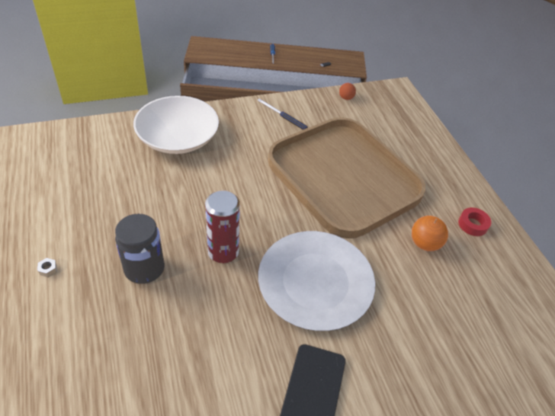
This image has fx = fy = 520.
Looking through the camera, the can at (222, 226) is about 81.0 centimeters away.
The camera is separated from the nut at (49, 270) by 84.3 centimeters.
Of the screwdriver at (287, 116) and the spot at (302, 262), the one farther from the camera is the screwdriver at (287, 116).
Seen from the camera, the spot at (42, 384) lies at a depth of 73.6 centimeters.
